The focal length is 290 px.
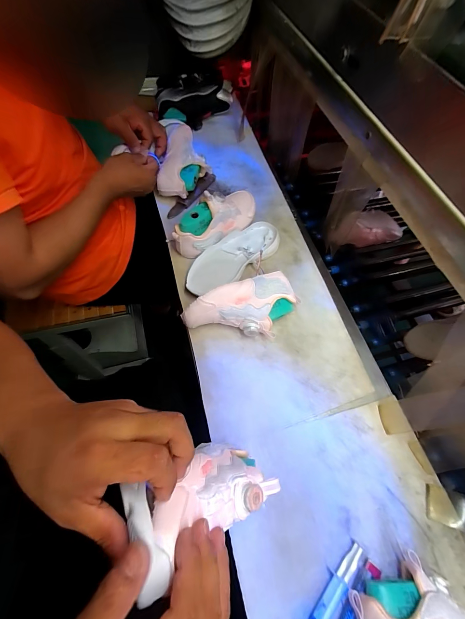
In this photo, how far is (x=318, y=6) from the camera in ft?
1.59

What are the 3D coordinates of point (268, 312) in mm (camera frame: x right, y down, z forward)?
(59, 3, 455)

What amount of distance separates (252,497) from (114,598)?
137mm

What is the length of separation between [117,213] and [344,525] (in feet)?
2.35

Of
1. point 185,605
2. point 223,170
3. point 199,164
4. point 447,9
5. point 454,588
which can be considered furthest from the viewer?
point 223,170

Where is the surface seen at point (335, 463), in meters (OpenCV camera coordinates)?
(0.146, 0.215, 0.394)

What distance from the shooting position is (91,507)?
0.22 m

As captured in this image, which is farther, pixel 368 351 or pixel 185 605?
pixel 368 351

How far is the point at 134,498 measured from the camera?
231 mm

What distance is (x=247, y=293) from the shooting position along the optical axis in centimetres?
44.3

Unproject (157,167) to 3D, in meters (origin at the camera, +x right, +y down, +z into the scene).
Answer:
(-0.154, -0.296, 0.595)

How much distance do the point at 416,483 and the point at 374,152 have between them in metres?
0.47

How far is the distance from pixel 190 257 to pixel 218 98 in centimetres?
48.4

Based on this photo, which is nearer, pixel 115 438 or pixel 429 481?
pixel 115 438

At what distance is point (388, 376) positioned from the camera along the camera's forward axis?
50.8 centimetres

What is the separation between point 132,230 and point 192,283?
312 mm

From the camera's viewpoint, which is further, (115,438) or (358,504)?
(358,504)

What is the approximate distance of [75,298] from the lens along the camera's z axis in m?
0.69

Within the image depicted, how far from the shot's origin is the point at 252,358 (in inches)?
18.11

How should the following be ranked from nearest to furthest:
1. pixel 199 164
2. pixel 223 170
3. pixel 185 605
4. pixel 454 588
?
pixel 185 605
pixel 454 588
pixel 199 164
pixel 223 170

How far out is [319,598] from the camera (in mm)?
323

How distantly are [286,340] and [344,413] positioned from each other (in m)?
0.14

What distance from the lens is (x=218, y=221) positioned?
52.7 centimetres
